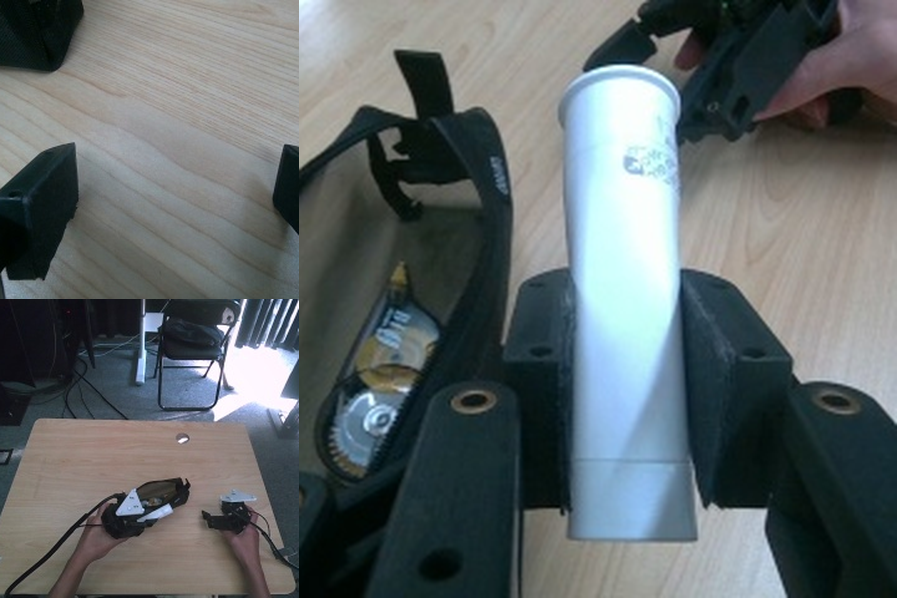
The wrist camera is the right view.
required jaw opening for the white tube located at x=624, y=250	0.7 inches
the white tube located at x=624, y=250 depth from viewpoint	3.9 inches
